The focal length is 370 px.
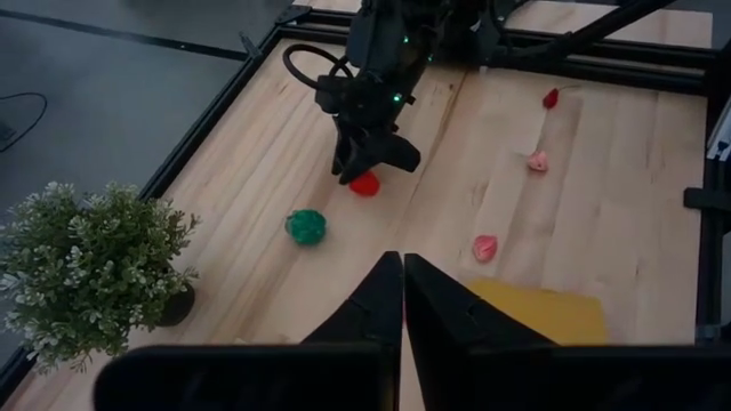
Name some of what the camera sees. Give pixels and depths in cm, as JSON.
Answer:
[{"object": "fruit", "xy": [364, 182], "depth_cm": 51.9}]

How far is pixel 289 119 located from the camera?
63.3cm

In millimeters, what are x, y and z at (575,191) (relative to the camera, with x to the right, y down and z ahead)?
(271, -23, 480)

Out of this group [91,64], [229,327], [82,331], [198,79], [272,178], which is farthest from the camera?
[91,64]

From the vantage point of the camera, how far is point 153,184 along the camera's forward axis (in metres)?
0.593

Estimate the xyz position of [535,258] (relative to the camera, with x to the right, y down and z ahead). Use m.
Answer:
(0.202, 0.060, 0.444)

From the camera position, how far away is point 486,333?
61 millimetres

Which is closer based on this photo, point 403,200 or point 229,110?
point 403,200

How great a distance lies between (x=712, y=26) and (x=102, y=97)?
2.745 m

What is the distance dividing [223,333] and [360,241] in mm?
210

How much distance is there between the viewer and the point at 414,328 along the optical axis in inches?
3.61

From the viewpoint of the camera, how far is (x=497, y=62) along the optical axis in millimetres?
603

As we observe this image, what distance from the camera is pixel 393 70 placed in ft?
1.373

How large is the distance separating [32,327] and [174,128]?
6.291 feet

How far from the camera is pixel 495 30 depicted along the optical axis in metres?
0.607

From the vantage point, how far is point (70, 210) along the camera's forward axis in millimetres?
343

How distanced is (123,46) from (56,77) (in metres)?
0.472

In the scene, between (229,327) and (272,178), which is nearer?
(229,327)
